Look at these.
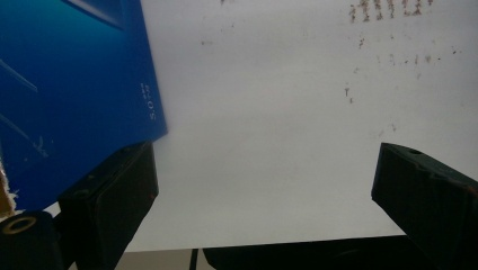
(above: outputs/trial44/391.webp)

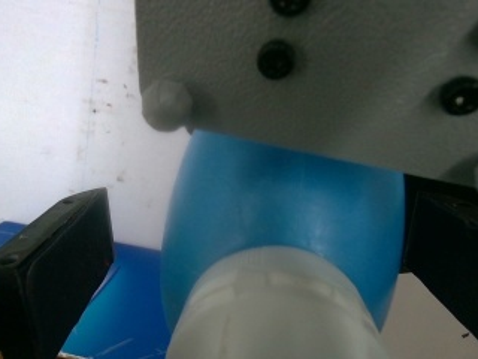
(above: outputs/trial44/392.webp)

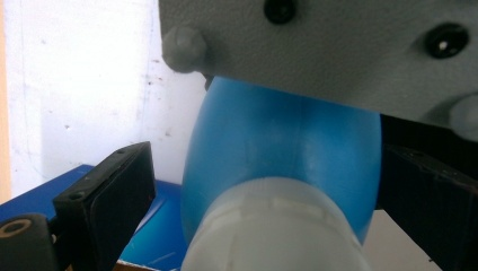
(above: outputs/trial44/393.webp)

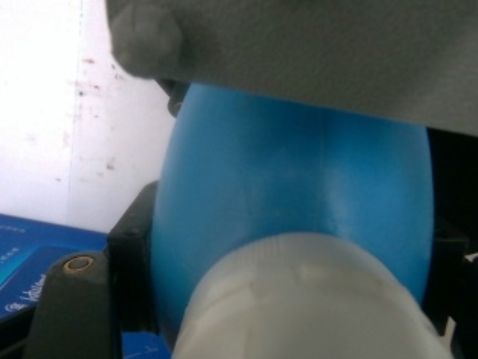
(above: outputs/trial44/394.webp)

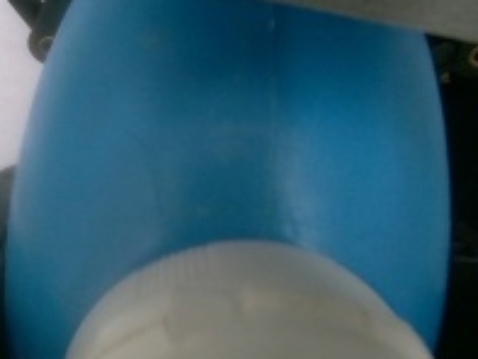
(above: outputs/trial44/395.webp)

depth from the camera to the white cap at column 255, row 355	51 mm.
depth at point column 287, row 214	67 mm.
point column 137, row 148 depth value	65 mm.
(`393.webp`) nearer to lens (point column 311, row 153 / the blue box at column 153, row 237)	Point column 311, row 153.
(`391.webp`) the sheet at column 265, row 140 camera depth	249 mm.
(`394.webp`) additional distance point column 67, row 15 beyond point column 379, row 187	232 mm.
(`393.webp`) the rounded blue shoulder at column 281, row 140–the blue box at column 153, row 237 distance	240 mm.
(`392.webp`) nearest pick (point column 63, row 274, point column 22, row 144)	Point column 63, row 274.
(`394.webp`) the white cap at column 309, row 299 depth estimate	49 mm.
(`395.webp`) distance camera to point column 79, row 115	68 mm.
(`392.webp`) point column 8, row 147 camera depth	340 mm.
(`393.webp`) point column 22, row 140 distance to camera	379 mm.
